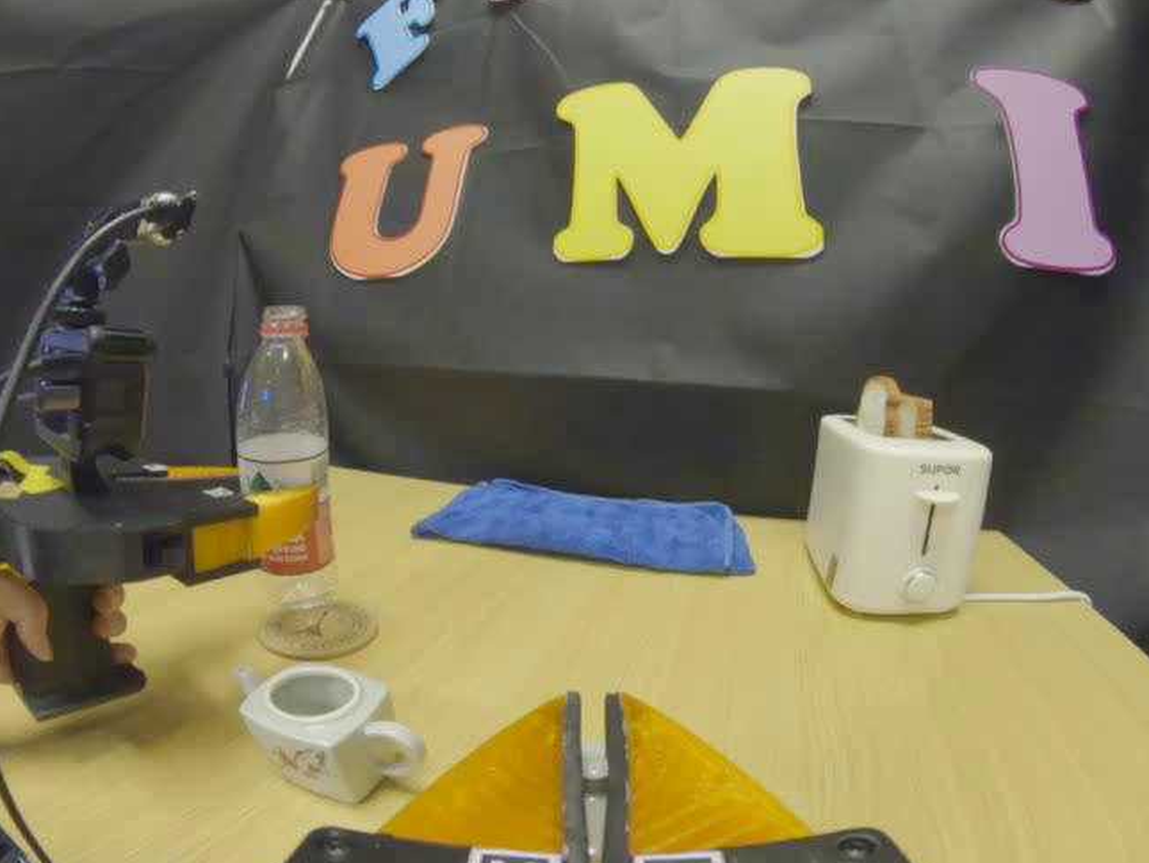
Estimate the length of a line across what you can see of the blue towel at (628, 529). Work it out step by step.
True size ≈ 34.5 cm
Opposite edges: (443, 509), (746, 542)
Size in pixels = √((746 − 443)² + (542 − 509)²) = 305 px
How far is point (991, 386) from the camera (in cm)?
51.2
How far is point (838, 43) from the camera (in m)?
0.50
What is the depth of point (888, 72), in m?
0.48
